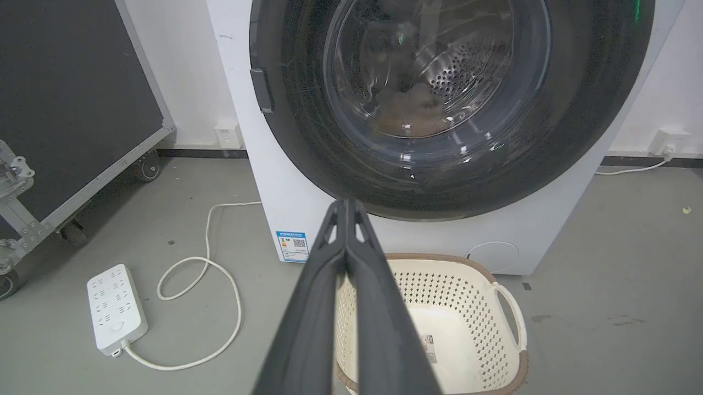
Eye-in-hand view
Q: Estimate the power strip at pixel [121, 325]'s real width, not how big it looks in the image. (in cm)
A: 11.4
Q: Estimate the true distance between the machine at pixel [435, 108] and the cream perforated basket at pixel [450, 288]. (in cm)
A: 37.4
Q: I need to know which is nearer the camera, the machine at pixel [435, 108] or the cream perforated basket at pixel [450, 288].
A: machine
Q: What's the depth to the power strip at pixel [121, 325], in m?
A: 0.577
